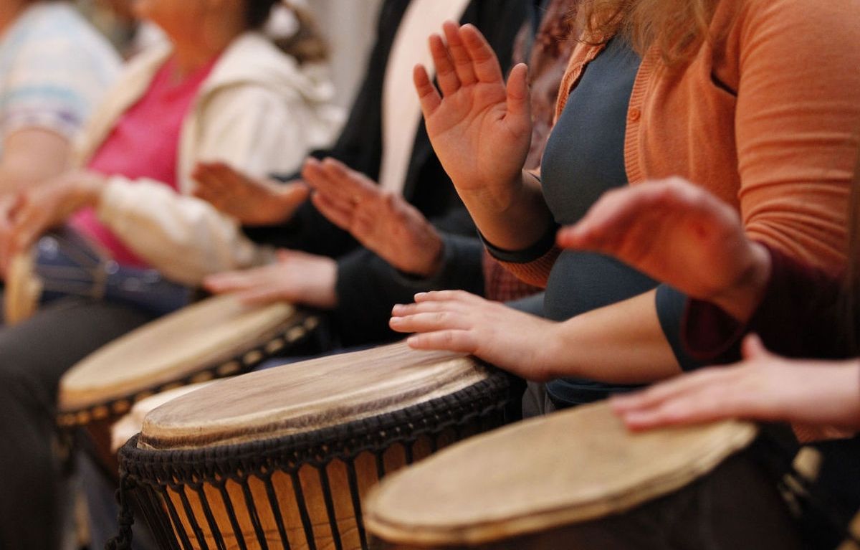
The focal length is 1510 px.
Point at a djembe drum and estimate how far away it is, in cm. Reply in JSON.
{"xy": [173, 360], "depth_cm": 189.0}
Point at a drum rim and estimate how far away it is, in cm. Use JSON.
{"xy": [314, 439], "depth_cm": 126.2}
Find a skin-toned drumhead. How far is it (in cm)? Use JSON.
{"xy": [308, 396], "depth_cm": 129.2}
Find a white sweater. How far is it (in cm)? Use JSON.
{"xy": [214, 128], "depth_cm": 245.2}
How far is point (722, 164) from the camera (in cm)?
127.8
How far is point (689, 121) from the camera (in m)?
1.292
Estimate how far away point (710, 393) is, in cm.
104.9
